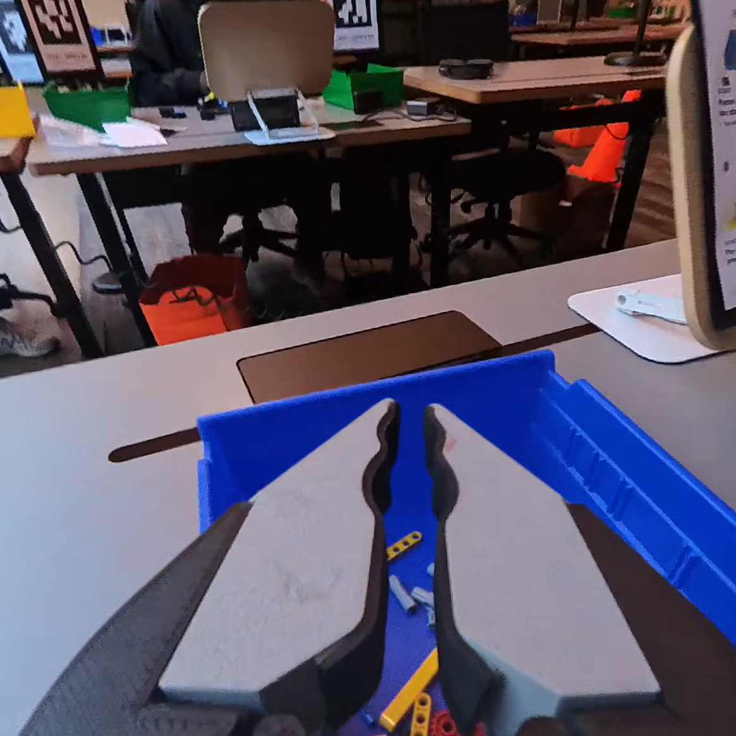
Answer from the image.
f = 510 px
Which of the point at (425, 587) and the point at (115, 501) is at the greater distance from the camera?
the point at (115, 501)
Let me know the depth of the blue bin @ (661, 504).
22.8 centimeters
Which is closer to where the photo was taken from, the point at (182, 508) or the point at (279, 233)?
the point at (182, 508)
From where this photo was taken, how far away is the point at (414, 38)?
317.8 centimeters
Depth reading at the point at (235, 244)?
268.5 centimeters
